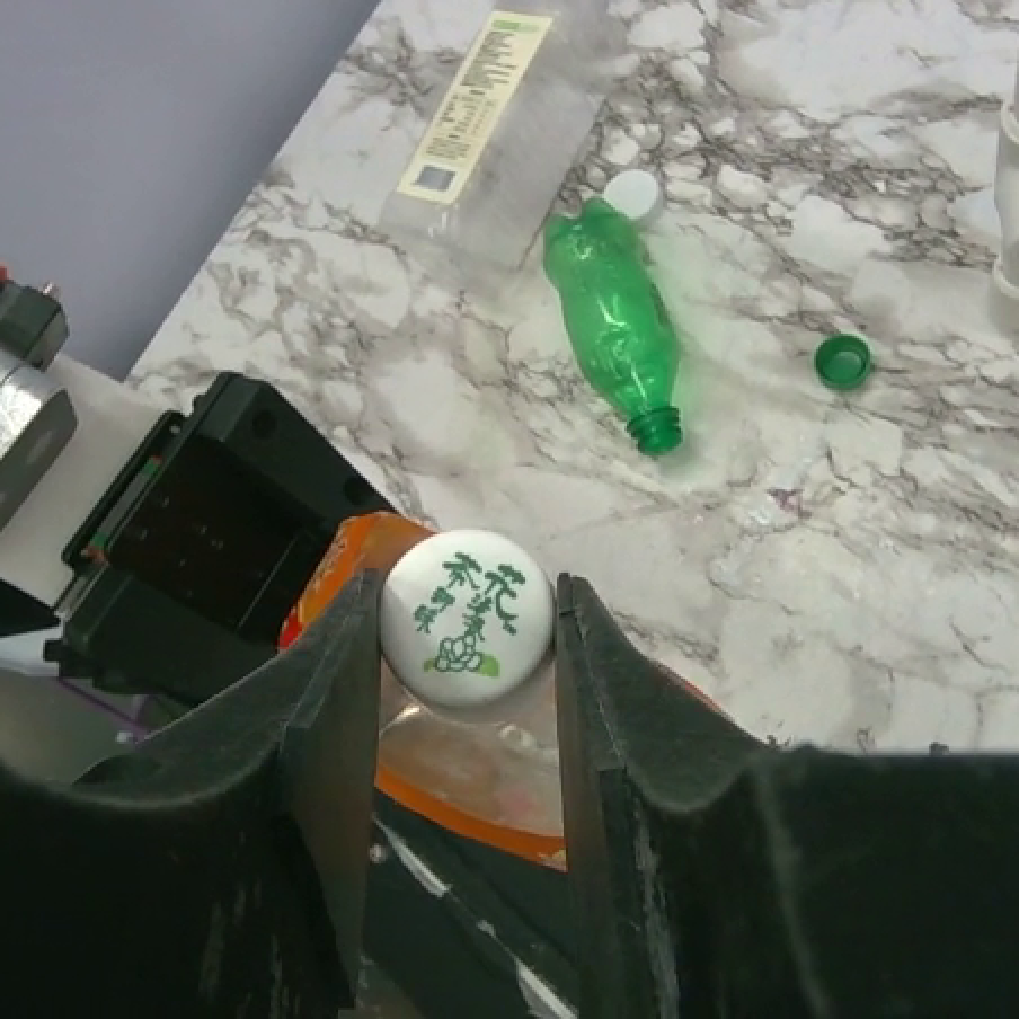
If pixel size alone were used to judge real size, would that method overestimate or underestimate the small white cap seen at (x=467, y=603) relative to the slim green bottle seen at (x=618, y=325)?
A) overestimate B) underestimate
A)
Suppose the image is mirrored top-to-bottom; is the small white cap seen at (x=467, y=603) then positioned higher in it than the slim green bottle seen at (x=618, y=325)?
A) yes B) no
A)
